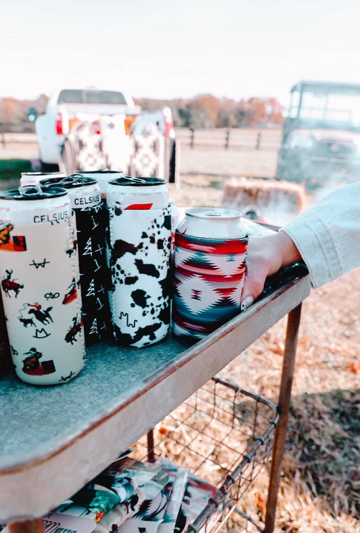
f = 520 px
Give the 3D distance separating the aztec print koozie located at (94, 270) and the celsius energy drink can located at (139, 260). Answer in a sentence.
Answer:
I'd say 0.045 meters.
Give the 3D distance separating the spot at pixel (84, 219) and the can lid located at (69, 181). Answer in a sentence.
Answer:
I'd say 0.042 meters.
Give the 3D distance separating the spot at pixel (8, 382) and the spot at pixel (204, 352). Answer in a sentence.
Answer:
I'd say 0.172 meters.
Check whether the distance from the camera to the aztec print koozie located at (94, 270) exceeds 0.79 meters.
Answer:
No.
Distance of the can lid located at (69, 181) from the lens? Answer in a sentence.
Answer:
It's about 0.479 meters away.
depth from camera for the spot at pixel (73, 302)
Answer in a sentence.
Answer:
It's roughly 0.438 meters from the lens.
